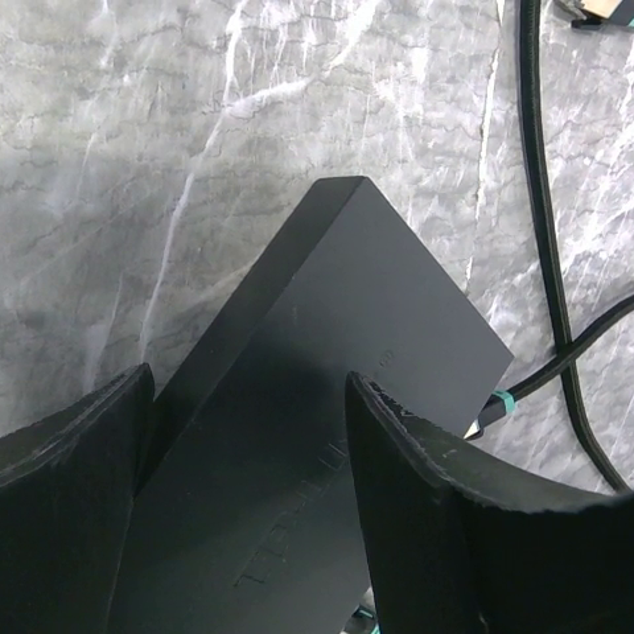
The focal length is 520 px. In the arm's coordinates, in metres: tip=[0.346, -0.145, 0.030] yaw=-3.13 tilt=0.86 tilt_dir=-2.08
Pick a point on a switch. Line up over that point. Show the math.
Switch: pixel (296, 396)
Where the gripper would land: (247, 381)
Error right in the image ≈ 0.012 m
Error up in the image ≈ -0.004 m
Image right, in the arm's axes = (cos(yaw), sin(yaw)) = (cos(-3.13), sin(-3.13)) = (-1.000, -0.012)
Image up, in the arm's axes = (-sin(yaw), cos(yaw)) = (0.012, -1.000)
Move = error right × image right + error up × image up = 0.012 × (-1.000, -0.012) + (-0.004) × (0.012, -1.000) = (-0.012, 0.004) m
Goal = tip + move = (0.346, -0.145) + (-0.012, 0.004) = (0.334, -0.141) m
Distance to move = √((-0.012)² + 0.004²) = 0.013 m
Lined up already (within 0.02 m)? 0.013 < 0.02, so yes
